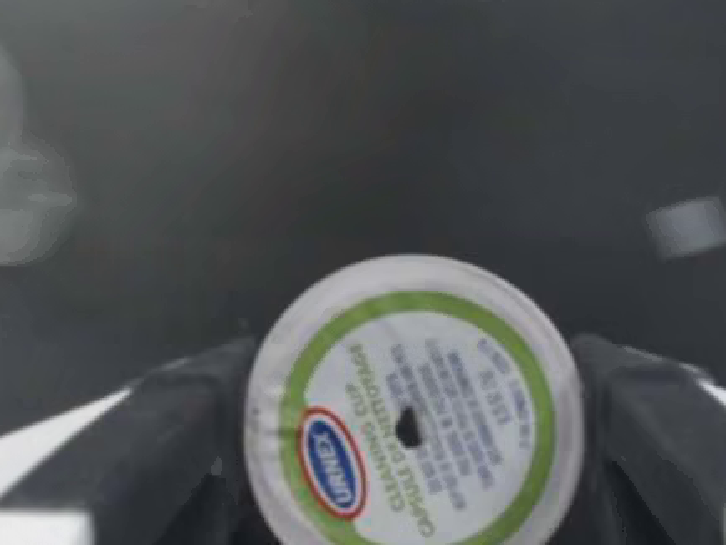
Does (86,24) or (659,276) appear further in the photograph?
(86,24)

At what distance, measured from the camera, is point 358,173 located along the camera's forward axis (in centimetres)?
40.6

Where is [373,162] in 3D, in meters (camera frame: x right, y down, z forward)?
(0.004, -0.041, 0.406)

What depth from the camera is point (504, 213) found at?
0.384 meters

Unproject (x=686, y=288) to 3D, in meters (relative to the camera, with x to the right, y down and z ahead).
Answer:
(0.109, 0.005, 0.355)

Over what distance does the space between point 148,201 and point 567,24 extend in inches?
6.98

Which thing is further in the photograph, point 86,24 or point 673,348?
point 86,24

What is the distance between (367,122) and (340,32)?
0.042 metres

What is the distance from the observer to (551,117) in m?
0.389

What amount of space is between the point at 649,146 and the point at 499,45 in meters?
0.071

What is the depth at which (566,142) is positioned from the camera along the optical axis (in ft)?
1.260

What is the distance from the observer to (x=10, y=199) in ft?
1.490

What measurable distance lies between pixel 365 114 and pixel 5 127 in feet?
0.521

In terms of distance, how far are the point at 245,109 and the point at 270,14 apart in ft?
0.139

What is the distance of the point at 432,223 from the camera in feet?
1.283

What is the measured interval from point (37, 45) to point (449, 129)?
191 millimetres

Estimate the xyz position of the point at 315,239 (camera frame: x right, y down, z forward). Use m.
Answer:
(-0.018, -0.012, 0.404)

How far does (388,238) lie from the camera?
0.395 metres

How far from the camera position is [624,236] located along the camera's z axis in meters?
0.367

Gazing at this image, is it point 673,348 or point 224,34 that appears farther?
point 224,34

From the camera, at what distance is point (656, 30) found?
15.22 inches
